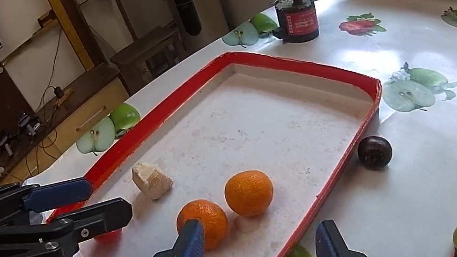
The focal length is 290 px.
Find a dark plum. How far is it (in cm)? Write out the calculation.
Position in the image: (374, 152)
Endpoints: (375, 135), (375, 170)
Span in pixels = 170 - 135 = 35 px
True span ~ 2.7 cm
Distance = focal length * true span / span in pixels = 290 * 2.7 / 35 = 22.4 cm
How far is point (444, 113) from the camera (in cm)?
24.1
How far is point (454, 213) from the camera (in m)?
0.174
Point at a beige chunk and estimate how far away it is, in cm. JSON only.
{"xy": [152, 180], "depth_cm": 23.4}
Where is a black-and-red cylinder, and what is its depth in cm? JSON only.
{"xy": [296, 19], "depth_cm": 37.0}
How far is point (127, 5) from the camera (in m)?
1.718
